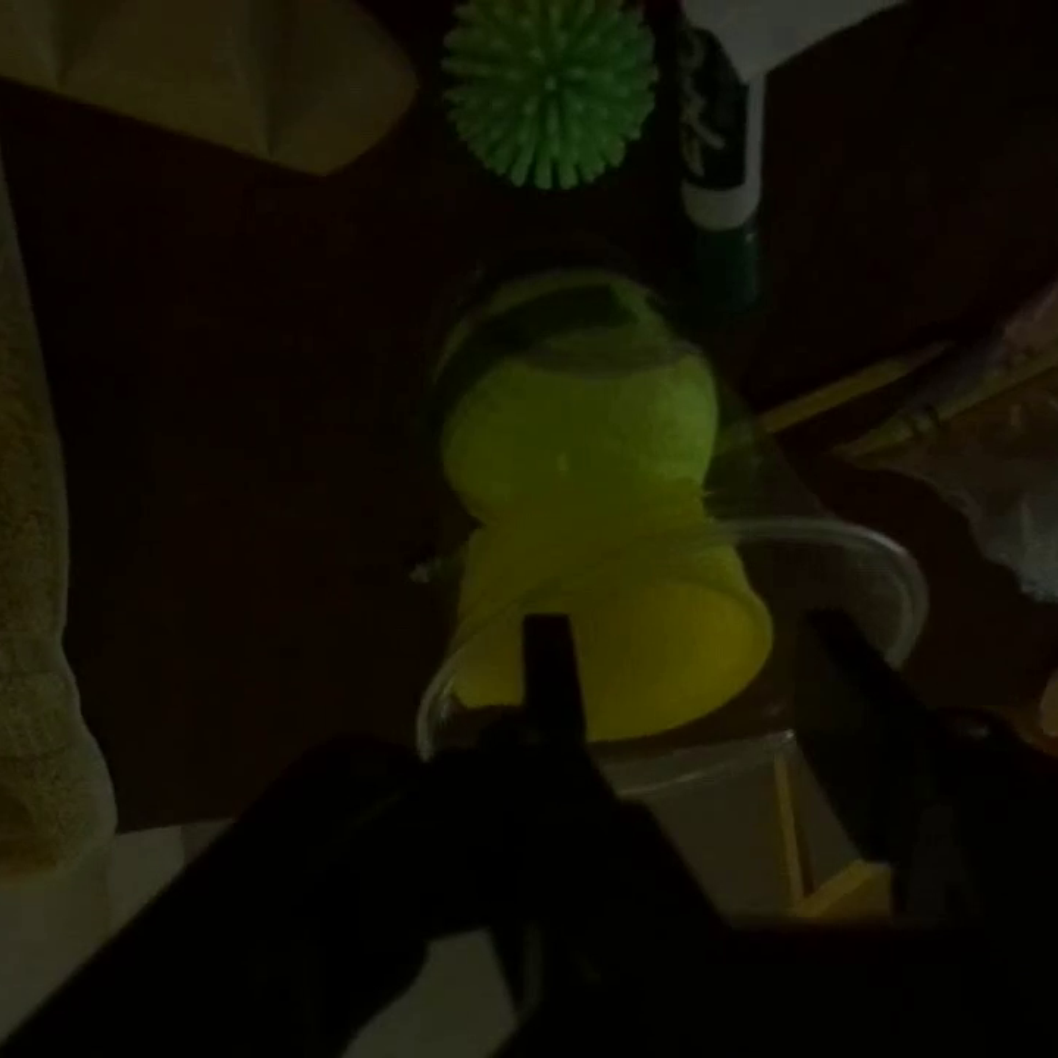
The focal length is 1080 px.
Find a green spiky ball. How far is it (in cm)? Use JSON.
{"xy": [545, 56], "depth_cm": 18.6}
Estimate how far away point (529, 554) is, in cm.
19.4
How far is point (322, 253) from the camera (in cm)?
23.1
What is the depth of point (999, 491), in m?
0.335
